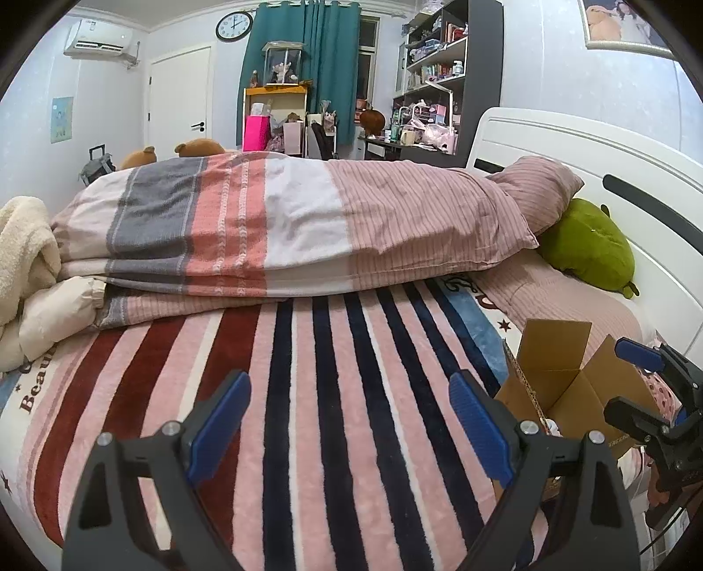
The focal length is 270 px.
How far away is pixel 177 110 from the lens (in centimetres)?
195.3

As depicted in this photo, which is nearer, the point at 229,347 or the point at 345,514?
the point at 345,514

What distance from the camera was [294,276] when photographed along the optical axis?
19.34 inches

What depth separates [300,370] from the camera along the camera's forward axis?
1.276ft

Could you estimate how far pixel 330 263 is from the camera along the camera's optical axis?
0.497 m

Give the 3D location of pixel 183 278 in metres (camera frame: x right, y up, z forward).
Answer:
(-0.308, 0.034, 0.432)

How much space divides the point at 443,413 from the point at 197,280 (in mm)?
467

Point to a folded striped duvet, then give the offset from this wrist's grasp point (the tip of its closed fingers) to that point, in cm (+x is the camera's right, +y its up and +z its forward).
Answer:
[299, 224], offset (-9.5, 17.2, 36.3)

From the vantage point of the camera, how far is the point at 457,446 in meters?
0.292

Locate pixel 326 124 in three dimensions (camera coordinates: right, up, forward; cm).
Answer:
(-22.0, 163.6, 217.9)

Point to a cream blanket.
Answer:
[24,246]

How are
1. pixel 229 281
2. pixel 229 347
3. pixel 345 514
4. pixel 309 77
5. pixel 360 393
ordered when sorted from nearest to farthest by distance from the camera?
pixel 345 514 < pixel 360 393 < pixel 229 347 < pixel 229 281 < pixel 309 77

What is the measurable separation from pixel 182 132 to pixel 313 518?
3327 millimetres

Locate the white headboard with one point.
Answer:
(571, 145)

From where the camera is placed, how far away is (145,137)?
201.6cm

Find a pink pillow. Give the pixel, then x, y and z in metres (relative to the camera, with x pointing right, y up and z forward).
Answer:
[543, 189], at (0.465, 0.258, 0.486)

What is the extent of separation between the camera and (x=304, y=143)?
2.195 metres

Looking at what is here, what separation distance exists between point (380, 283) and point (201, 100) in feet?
9.847

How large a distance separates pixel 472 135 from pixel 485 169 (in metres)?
0.269

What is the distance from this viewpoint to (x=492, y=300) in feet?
1.859

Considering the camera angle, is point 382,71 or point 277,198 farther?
point 382,71

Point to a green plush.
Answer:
(587,244)
